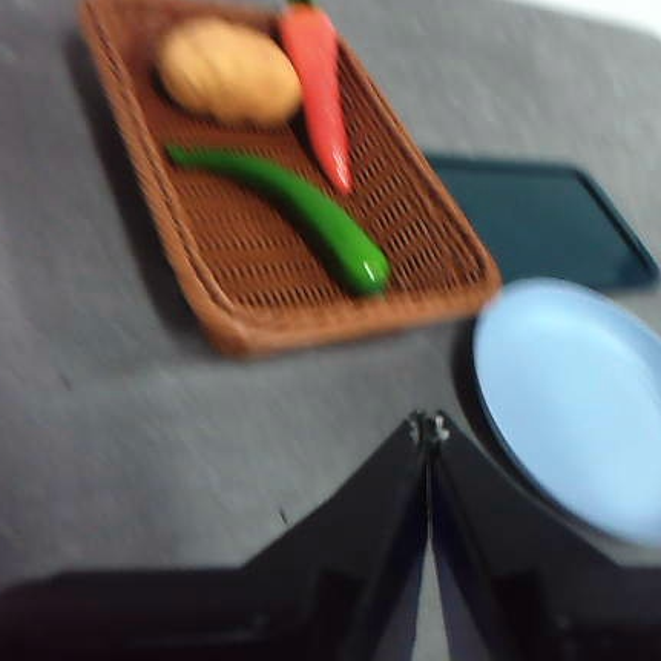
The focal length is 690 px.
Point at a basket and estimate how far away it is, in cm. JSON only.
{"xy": [256, 327], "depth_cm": 32.1}
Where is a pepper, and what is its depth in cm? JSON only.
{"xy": [327, 223], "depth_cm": 42.3}
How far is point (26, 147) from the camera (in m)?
0.41
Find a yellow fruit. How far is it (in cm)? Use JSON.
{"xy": [229, 71], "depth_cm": 44.7}
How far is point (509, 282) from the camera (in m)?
0.54
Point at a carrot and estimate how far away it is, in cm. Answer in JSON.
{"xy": [318, 71], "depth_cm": 49.3}
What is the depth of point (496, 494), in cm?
9.6
